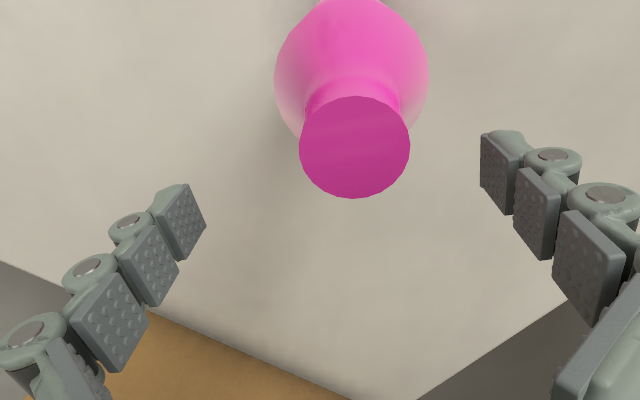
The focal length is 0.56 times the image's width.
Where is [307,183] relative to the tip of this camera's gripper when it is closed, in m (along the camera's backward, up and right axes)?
(-0.154, 0.007, -0.015)

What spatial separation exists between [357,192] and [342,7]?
2.20 inches

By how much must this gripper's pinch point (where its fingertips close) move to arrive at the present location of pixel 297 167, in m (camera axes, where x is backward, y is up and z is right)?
(-0.147, 0.020, -0.023)

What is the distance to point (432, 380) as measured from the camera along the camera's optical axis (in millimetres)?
434

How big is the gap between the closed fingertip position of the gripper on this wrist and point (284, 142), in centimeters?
14.5

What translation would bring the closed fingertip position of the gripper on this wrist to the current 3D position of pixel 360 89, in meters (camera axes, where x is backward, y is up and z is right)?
(0.079, 0.015, 0.003)

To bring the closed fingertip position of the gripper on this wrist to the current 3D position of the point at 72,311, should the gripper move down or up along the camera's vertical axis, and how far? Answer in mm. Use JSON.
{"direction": "down", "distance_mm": 37}

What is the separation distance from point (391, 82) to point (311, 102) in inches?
0.84

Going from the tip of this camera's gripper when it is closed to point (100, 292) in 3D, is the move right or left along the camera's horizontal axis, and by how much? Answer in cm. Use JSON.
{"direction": "left", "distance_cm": 6.4}

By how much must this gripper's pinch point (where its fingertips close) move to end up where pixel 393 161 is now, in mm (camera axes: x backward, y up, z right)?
(77, 1, 10)

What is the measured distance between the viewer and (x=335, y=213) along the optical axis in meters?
0.318

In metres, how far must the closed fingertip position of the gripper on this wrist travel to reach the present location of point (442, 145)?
0.161

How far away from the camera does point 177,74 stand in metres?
0.262

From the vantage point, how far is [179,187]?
148 millimetres

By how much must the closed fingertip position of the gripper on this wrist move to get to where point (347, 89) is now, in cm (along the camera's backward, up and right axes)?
(7.9, 1.5, 0.1)

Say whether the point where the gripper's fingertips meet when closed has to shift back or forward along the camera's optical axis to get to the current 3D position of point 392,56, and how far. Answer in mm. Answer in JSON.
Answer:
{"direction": "back", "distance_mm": 55}

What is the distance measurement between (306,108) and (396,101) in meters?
0.021

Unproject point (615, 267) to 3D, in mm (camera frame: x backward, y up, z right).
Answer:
(-75, -14, 61)

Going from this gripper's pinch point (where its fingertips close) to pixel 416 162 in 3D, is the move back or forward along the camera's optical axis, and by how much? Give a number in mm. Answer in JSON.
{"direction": "forward", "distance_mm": 139}

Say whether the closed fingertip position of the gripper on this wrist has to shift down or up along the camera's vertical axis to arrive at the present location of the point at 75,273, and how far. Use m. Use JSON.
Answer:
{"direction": "down", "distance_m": 0.028}
